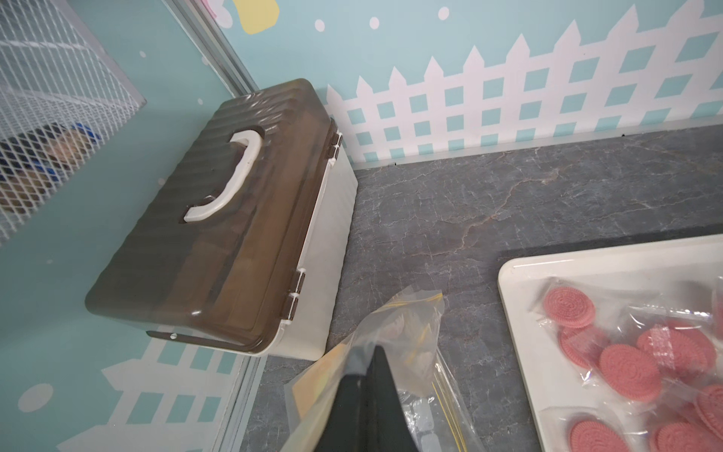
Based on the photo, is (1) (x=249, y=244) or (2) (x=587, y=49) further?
(2) (x=587, y=49)

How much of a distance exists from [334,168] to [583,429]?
1.284ft

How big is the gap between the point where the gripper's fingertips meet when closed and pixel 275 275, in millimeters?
195

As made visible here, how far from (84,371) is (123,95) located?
265mm

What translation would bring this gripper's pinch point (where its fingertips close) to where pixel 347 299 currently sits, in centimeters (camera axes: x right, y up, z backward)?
(-2.8, -6.6, -29.6)

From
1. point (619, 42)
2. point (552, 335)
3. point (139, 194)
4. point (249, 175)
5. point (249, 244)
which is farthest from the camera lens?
point (619, 42)

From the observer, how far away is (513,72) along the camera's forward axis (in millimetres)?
389

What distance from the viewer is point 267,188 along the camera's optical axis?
0.891ft

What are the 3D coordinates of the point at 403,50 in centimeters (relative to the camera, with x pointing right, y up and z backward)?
(5.9, 24.3, -38.9)

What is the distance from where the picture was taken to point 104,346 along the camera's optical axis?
0.273m

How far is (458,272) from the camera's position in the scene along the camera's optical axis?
36.0 cm

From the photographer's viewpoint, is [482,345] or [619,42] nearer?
[482,345]

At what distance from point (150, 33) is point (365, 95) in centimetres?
30.8

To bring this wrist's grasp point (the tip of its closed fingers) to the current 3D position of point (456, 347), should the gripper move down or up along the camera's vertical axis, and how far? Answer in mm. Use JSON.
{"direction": "down", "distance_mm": 98}

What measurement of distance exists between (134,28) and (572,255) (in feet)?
1.950

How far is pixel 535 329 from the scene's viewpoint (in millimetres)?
294

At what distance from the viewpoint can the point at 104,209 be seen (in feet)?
0.910

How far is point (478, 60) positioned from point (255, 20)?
0.344m

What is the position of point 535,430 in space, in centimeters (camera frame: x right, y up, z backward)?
(17.2, -19.9, -25.5)

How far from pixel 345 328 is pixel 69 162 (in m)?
0.319

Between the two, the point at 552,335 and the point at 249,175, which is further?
the point at 552,335

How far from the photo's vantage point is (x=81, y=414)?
254mm

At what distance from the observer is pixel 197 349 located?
370 millimetres

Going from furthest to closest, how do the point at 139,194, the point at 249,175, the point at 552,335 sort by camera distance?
the point at 139,194 > the point at 552,335 > the point at 249,175

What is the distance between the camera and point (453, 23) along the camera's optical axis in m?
0.353

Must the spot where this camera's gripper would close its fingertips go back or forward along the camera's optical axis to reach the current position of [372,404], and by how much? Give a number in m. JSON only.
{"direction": "back", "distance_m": 0.027}

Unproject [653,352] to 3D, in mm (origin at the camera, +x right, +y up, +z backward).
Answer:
(276, -119, -241)
